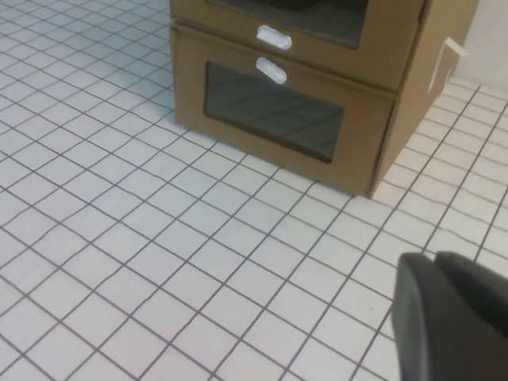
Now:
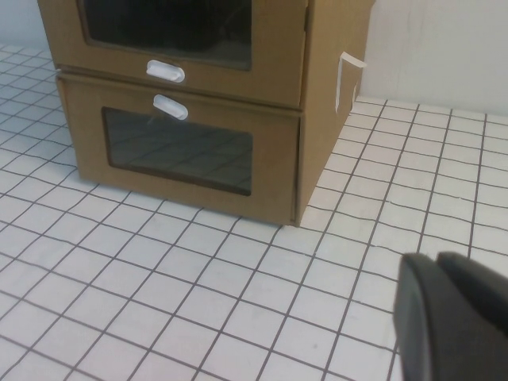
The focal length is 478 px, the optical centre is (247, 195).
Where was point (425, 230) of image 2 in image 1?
[495, 222]
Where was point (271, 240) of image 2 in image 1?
[342, 207]
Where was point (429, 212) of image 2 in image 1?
[502, 205]
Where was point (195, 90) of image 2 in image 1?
[298, 57]
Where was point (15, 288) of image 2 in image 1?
[114, 211]
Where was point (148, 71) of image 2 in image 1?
[258, 36]
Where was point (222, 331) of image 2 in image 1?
[288, 280]
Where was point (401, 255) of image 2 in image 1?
[465, 242]
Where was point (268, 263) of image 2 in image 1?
[337, 227]
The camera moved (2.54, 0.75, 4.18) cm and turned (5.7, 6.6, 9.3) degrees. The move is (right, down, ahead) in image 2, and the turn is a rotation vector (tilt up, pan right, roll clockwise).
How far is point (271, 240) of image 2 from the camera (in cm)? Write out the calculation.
In image 1: (342, 207)
Lens distortion: small
Without the rotation = (342, 207) rotated by (-5.7, -6.6, -9.3) degrees = (291, 243)
Disparity in x = 291 - 271 = 20 px
Pixels from centre = 291 - 247 = 44 px
Depth = (focal length · move right - pixels from centre · move ahead) / disparity = (478 · 2.54 - 44 · 4.18) / 20 = (1214.12 - 183.92) / 20 = 1030.2 / 20 = 51.5 cm
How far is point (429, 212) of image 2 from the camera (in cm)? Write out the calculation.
In image 1: (502, 205)
Lens distortion: small
Without the rotation = (502, 205) rotated by (-5.7, -6.6, -9.3) degrees = (438, 216)
Disparity in x = 438 - 429 = 9 px, too small to triangulate
Depth by eye ≈ 54.2 cm
